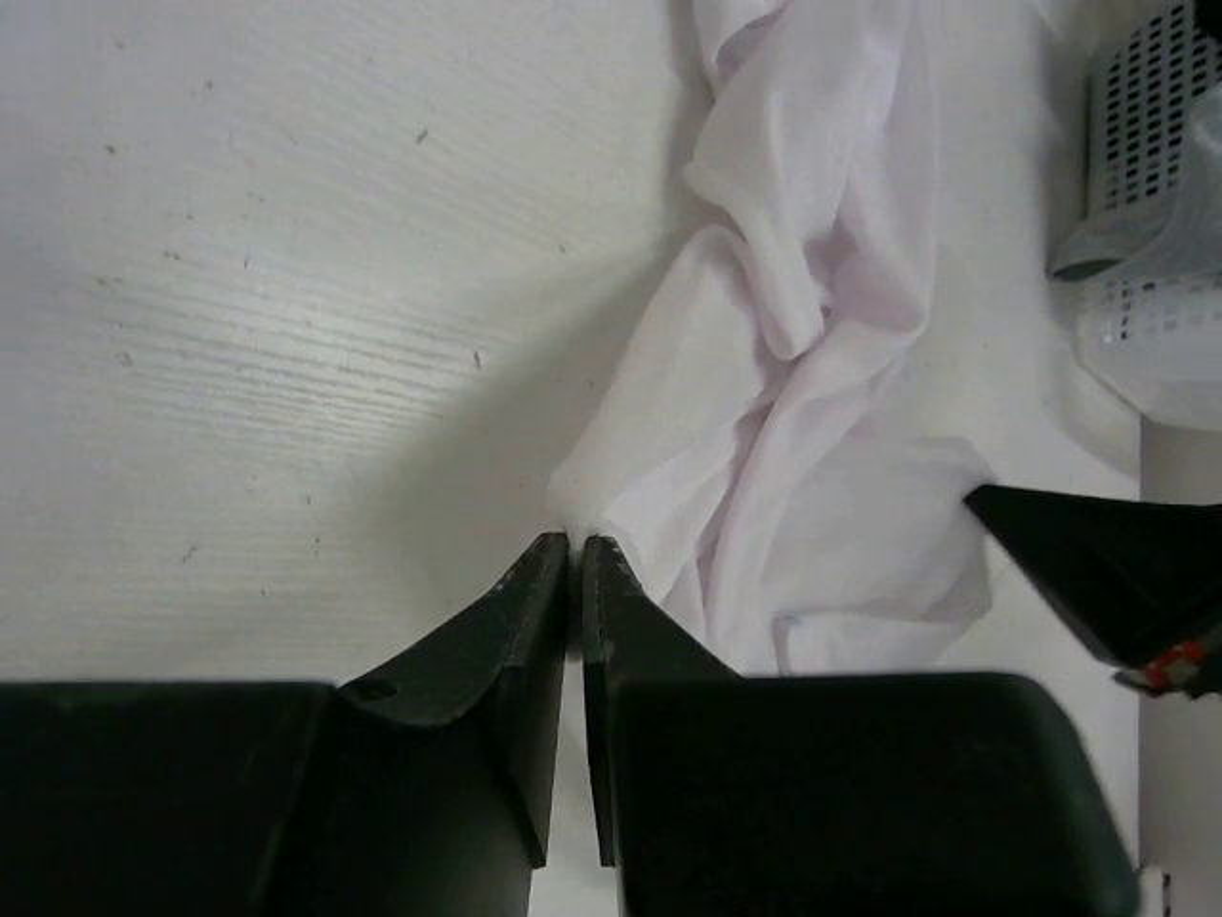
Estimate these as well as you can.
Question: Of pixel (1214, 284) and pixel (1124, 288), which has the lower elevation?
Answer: pixel (1124, 288)

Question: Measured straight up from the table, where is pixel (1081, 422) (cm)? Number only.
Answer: 0.0

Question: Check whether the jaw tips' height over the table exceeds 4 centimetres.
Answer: Yep.

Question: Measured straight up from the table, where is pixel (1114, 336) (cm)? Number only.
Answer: 2.7

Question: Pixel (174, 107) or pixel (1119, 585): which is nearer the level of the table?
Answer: pixel (174, 107)

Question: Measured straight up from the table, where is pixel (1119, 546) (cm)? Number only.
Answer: 10.0

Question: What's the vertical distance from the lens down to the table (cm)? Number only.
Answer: 19.0

